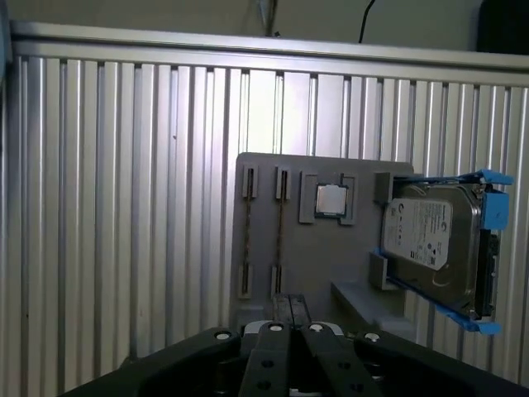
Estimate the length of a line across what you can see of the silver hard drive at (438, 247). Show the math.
True size ~ 9.8 cm
Edge pixels: (434, 300), (444, 184)
Size in the image = sqrt((444 - 434)**2 + (300 - 184)**2) = 116 px
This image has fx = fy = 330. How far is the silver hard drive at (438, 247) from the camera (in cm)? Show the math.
Distance = focal length * true size / size in the image = 330 * 9.8 / 116 = 27.9 cm
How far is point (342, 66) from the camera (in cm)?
37.4
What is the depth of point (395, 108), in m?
0.382
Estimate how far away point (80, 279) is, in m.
0.367
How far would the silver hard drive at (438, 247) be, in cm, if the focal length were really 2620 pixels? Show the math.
Distance = focal length * true size / size in the image = 2620 * 9.8 / 116 = 221.3 cm
